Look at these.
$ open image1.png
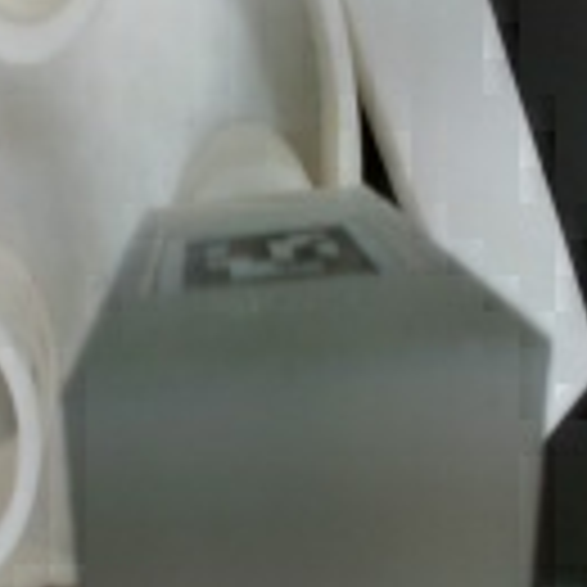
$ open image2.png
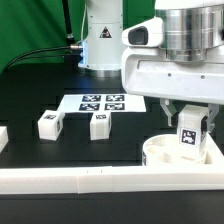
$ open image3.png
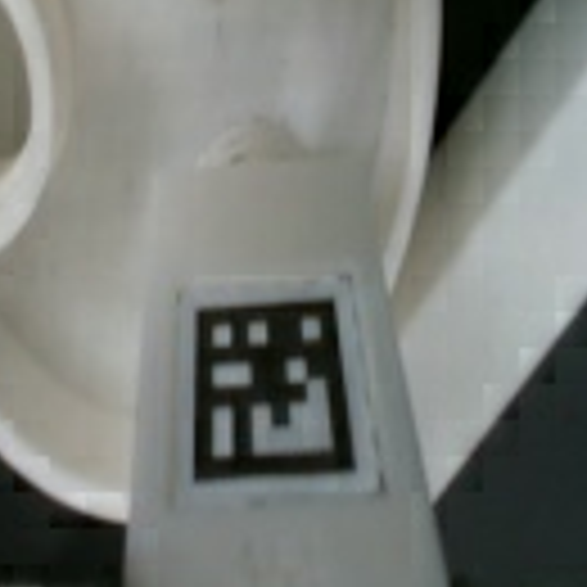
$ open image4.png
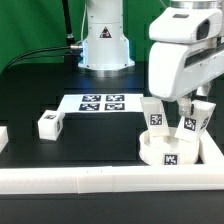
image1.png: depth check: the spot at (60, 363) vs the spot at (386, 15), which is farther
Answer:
spot at (60, 363)
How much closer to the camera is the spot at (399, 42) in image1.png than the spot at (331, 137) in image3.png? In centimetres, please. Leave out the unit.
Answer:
2.5
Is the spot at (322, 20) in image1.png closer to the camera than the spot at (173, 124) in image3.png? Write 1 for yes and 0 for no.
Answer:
1
